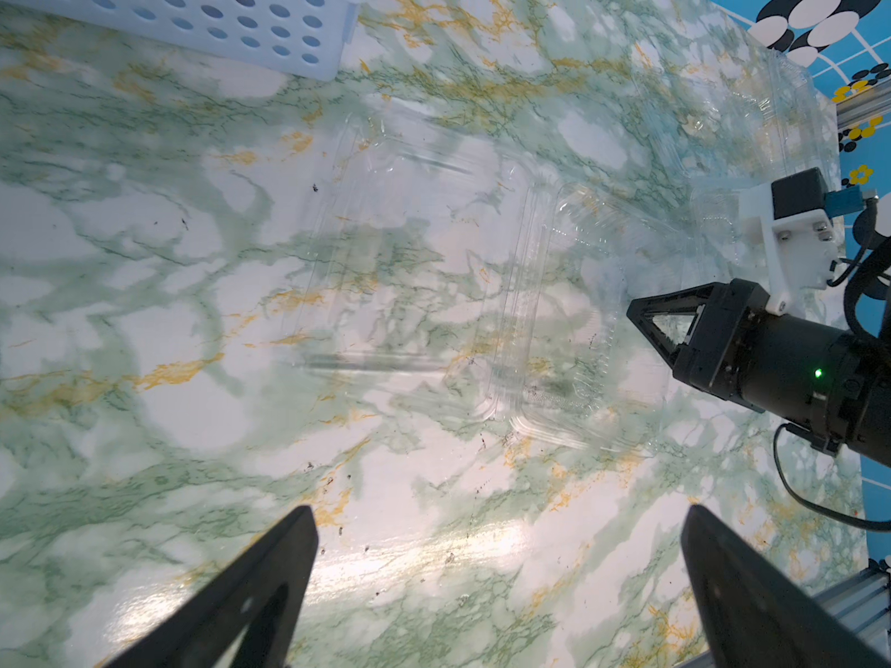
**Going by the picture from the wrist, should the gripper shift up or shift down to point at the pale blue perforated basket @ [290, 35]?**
Up

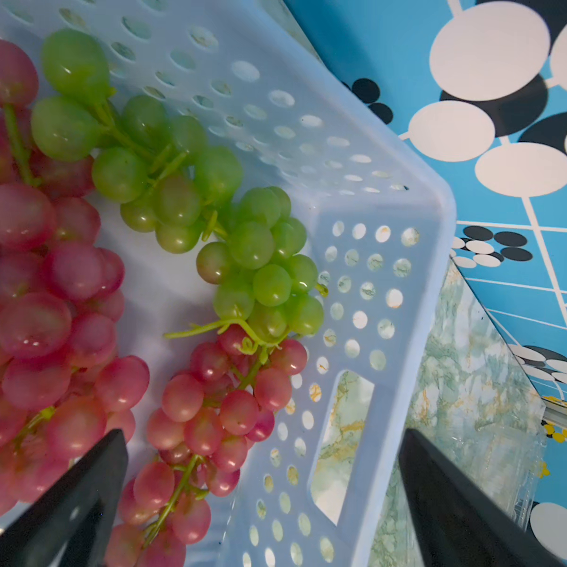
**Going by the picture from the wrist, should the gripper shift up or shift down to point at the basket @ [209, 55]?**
Up

